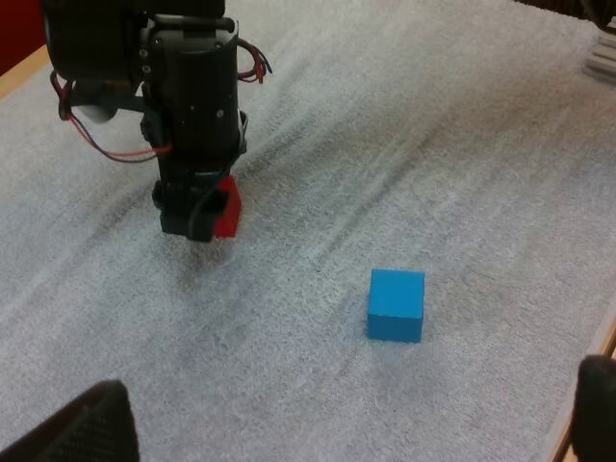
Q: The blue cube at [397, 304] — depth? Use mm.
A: 424 millimeters
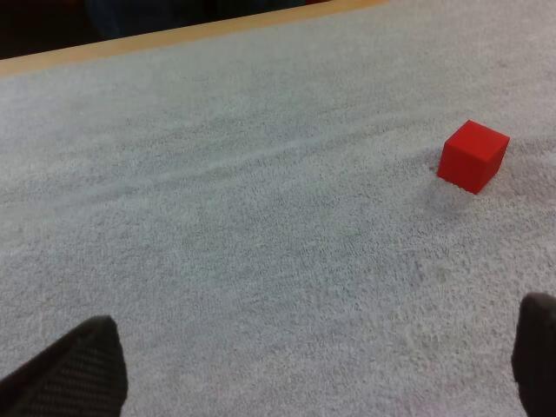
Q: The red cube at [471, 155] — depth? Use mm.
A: 434 millimeters
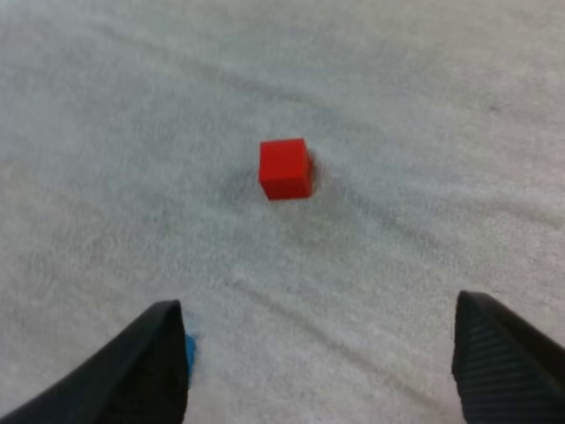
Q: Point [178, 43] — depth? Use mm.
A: 600 millimeters
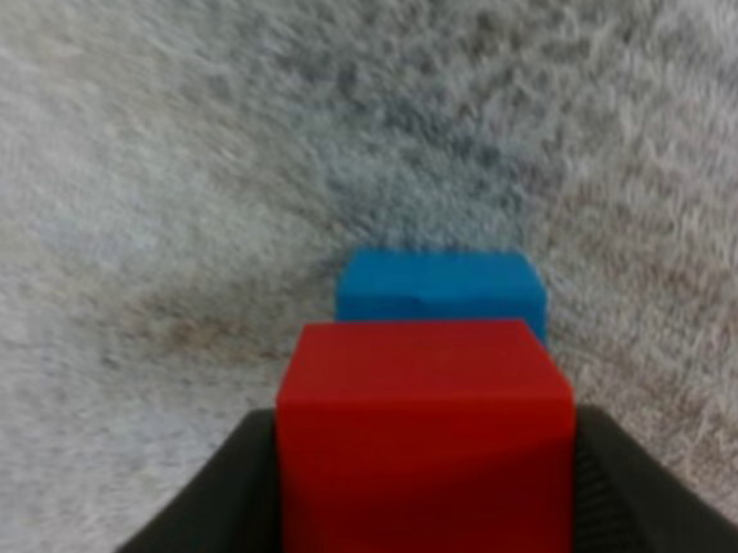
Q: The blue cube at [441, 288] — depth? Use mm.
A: 154 millimeters
